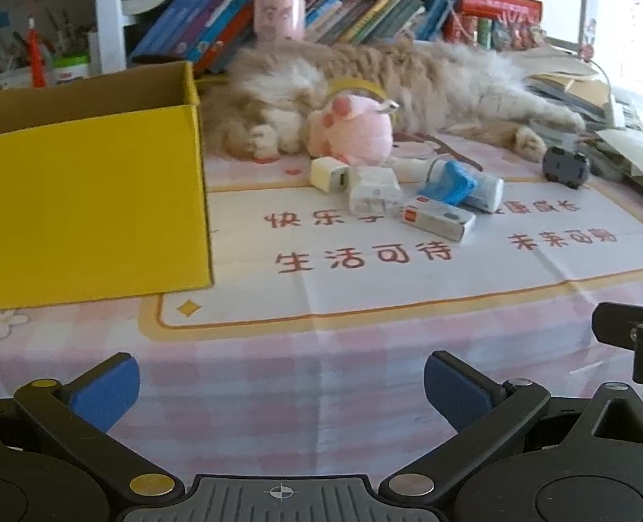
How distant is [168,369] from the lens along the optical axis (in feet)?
0.742

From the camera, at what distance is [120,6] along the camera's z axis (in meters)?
0.597

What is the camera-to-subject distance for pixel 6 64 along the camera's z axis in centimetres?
71.3

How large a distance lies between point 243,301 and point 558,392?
25.6cm

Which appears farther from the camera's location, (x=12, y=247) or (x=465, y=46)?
(x=465, y=46)

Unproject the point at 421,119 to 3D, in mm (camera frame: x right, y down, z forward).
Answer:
(144, -198, 592)

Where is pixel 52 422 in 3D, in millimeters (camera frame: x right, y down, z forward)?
(-52, 32, 71)

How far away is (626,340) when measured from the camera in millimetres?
150

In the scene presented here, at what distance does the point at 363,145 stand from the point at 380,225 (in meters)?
0.107

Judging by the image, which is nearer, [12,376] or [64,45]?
[12,376]

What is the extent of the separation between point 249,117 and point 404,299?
0.334 meters

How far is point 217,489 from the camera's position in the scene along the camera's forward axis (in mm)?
59

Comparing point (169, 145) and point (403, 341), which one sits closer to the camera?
point (169, 145)

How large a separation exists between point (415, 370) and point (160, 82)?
0.336 meters

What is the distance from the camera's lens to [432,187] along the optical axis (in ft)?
1.295

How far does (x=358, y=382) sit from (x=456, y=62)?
59.0 cm

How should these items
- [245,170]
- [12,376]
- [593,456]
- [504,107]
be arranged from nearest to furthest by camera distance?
[593,456]
[12,376]
[245,170]
[504,107]

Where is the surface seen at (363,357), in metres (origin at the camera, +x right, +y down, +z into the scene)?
(0.024, 0.054, 0.244)

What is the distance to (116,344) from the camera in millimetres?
228

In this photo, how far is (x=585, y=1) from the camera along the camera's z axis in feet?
2.264

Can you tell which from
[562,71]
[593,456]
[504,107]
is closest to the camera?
[593,456]

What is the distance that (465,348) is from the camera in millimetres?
256

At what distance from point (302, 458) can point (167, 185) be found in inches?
7.89
